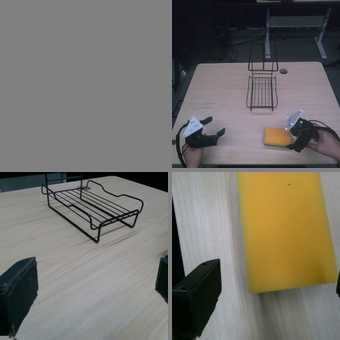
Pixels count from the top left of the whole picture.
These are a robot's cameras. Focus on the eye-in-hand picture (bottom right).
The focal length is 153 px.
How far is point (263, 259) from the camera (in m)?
0.116
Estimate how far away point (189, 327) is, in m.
0.065
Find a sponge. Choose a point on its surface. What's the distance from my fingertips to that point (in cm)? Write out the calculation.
Where the fingertips would meet: at (276, 264), depth ≈ 11.2 cm
Sponge: at (284, 227), depth ≈ 11.8 cm
Forward = object depth - fingertip depth = 11.8 - 11.2 = 0.6 cm
Right of the fingertips ≈ 0.7 cm
Down from the fingertips ≈ -2.8 cm
Straight-line distance = sqrt(forward^2 + right^2 + down^2) = sqrt(0.6^2 + 0.7^2 + (-2.8)^2) = 2.9 cm
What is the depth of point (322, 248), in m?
0.116
